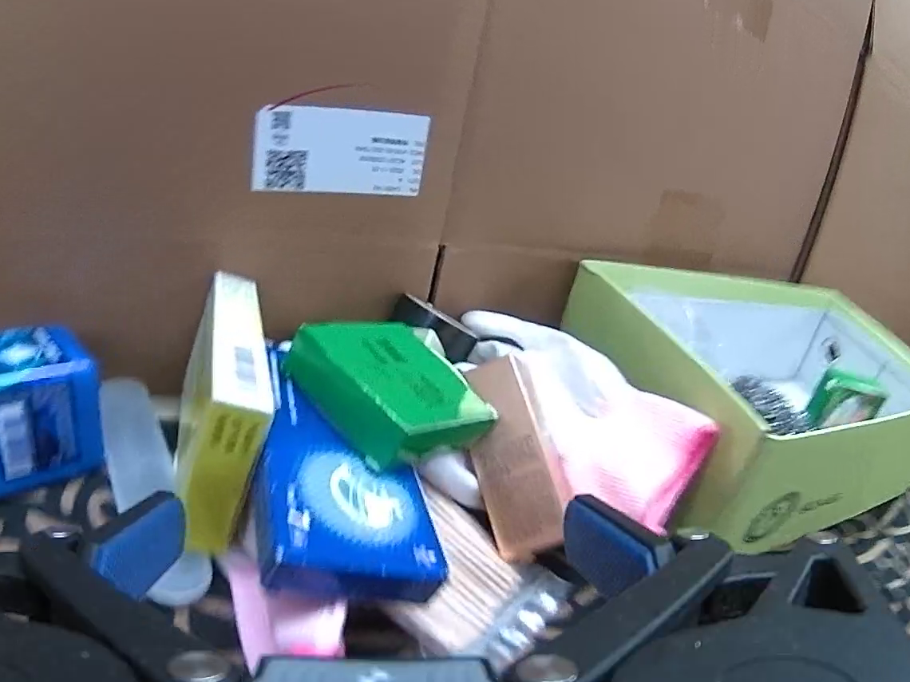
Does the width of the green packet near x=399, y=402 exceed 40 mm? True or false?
True.

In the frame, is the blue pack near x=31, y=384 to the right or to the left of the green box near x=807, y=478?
Left.

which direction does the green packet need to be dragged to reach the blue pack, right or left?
Left.

